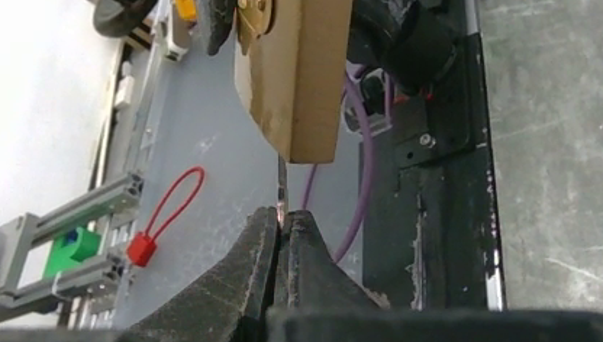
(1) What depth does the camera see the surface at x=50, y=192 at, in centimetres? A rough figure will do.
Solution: 263
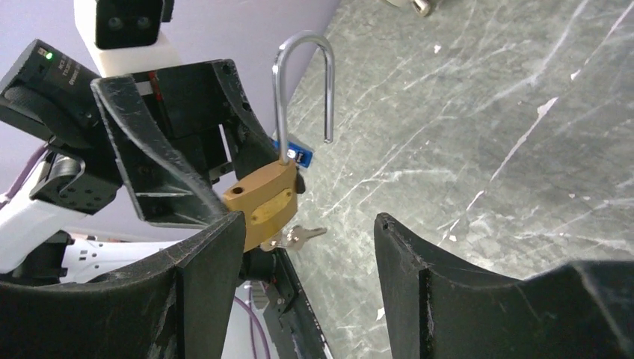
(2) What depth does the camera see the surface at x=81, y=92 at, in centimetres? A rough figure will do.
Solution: 26
